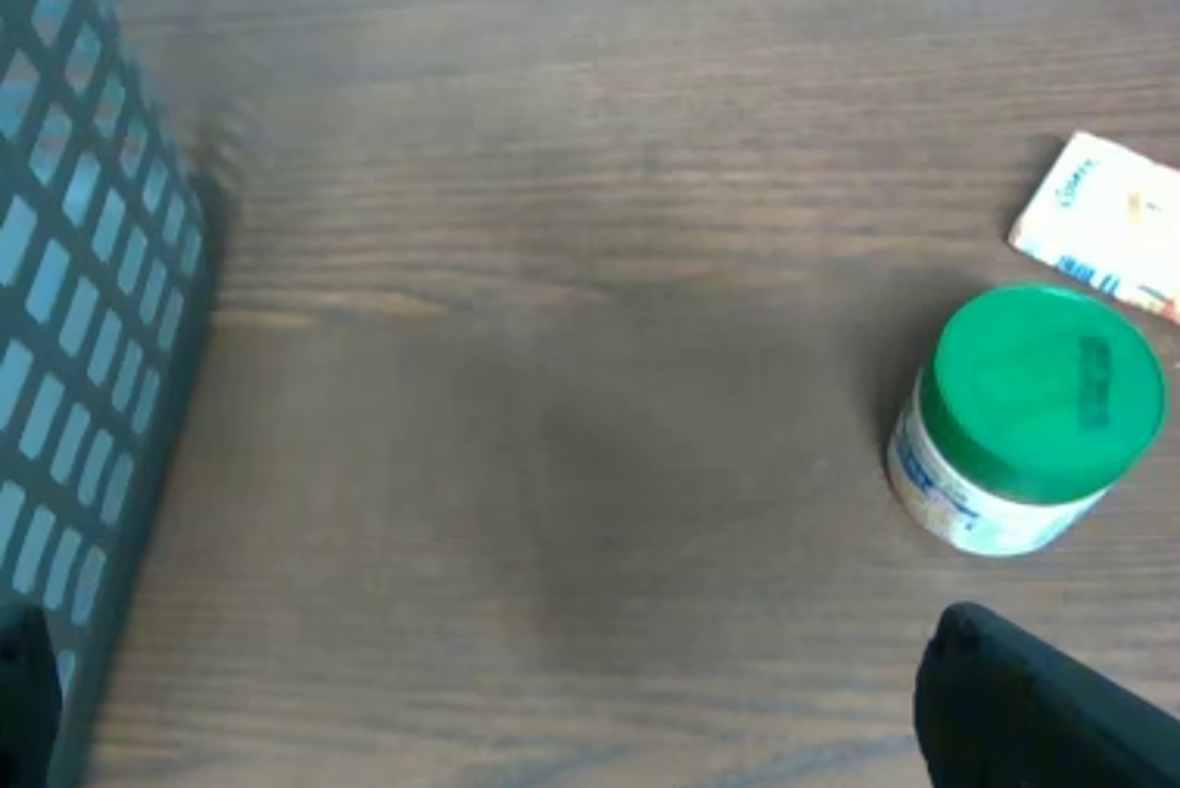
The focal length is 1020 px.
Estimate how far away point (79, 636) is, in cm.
35.8
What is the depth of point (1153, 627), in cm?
34.3
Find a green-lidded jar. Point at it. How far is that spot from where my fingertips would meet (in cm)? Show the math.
Where the fingertips would meet: at (472, 658), depth ≈ 9.5 cm
Green-lidded jar: at (1028, 422), depth ≈ 30.3 cm
Ahead = object depth − fingertip depth = 30.3 − 9.5 = 20.8 cm
Right of the fingertips ≈ 16.6 cm
Down from the fingertips ≈ 0.3 cm
Distance = √(ahead² + right² + down²) = √(20.8² + 16.6² + 0.3²) = 26.6 cm
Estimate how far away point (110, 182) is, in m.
0.353
